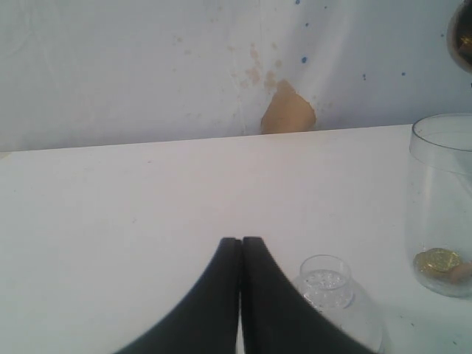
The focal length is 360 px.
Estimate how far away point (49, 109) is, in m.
0.717
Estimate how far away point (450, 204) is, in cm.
29.7
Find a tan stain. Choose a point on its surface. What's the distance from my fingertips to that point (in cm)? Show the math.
Where the fingertips would meet: pixel (239, 257), depth ≈ 12.0 cm
Tan stain: pixel (289, 114), depth ≈ 69.8 cm
Forward = object depth − fingertip depth = 69.8 − 12.0 = 57.8 cm
Right of the fingertips ≈ 10.4 cm
Down from the fingertips ≈ -12.0 cm
Total distance = √(forward² + right² + down²) = √(57.8² + 10.4² + (-12.0)²) = 59.9 cm
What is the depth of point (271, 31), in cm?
61.5
